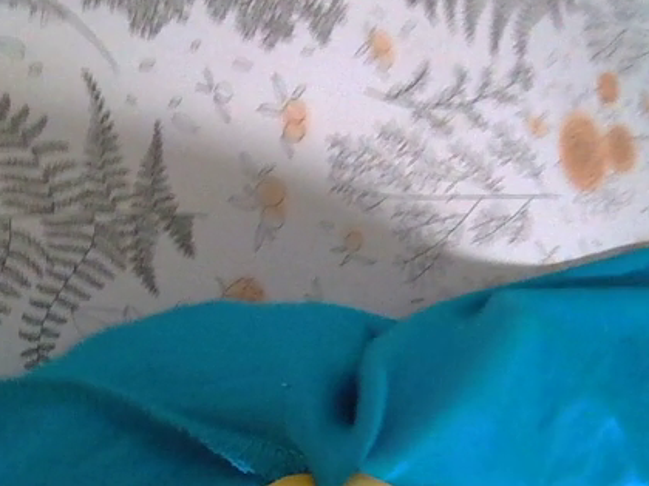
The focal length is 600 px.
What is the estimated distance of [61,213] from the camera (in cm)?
19.5

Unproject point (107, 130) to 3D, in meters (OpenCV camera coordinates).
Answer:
(-0.074, -0.038, 0.207)

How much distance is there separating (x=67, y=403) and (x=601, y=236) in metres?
0.308

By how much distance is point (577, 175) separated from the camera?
35.4 centimetres

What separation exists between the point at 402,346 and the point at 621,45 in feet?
0.910

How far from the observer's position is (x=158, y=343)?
0.200 metres

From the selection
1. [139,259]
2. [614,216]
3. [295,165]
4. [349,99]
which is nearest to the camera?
[139,259]

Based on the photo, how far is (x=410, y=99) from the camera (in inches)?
11.33

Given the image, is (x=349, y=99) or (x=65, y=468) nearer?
(x=65, y=468)

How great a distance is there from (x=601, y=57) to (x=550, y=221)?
0.124 meters

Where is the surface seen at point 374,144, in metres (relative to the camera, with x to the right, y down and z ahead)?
(0.022, -0.044, 0.272)

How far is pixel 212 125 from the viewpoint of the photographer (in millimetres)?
229

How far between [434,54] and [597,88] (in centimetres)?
13.7

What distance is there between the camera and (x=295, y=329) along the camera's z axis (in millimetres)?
227

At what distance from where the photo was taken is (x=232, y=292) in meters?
0.224

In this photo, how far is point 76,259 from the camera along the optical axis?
195 mm

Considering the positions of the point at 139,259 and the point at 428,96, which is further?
the point at 428,96

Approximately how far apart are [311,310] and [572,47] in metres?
0.248

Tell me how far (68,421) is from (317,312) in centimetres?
9.8

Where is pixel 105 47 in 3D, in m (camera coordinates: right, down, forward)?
(-0.075, -0.067, 0.211)

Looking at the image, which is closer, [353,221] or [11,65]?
[11,65]

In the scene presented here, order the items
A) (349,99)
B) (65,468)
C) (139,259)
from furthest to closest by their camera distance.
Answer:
(349,99), (139,259), (65,468)

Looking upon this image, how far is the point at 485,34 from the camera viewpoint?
325mm
